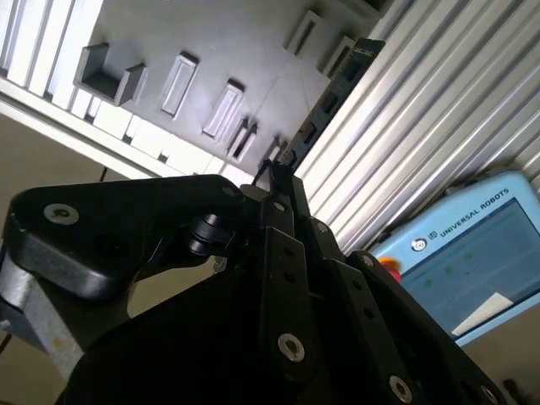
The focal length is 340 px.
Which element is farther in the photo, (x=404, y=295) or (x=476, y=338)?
(x=476, y=338)

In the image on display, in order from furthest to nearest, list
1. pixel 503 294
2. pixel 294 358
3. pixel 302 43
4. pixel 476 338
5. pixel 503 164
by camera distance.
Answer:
pixel 476 338, pixel 503 294, pixel 503 164, pixel 302 43, pixel 294 358

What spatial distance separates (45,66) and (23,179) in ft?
0.428

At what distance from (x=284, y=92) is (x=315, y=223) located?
0.218 m

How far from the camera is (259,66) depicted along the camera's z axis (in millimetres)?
303

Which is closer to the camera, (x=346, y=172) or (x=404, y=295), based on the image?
(x=404, y=295)

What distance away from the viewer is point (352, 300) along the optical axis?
0.272ft

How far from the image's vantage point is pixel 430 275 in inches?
15.63

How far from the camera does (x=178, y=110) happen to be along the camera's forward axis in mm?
318

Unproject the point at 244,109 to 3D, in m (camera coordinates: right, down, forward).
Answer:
(-0.024, -0.089, 0.321)

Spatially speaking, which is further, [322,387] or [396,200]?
[396,200]

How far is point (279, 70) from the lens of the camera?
30.5cm

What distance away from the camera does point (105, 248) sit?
6.9 cm

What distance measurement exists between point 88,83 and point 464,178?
1.269 feet

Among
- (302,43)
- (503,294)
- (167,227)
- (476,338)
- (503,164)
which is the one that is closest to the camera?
(167,227)

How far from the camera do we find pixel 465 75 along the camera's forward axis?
318 mm

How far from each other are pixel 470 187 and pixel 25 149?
0.462 metres

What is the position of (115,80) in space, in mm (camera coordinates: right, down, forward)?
(-141, -112, 304)

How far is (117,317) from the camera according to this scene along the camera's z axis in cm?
6.7

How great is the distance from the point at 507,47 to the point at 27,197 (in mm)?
386

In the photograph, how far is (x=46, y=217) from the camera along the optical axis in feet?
0.223

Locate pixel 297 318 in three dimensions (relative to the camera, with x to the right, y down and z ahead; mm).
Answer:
(6, 25, 71)

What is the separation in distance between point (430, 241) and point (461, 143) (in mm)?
109
